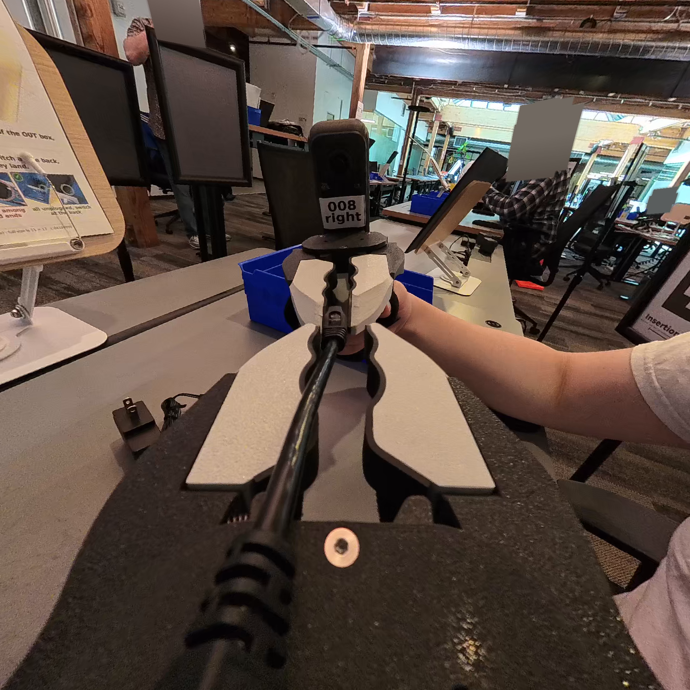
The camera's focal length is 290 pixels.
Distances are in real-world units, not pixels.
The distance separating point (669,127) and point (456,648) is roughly 8201mm.
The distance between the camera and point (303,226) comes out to 1369mm.
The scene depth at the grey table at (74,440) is 277mm.
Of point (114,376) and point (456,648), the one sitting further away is point (114,376).
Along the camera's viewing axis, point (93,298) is 503mm out.
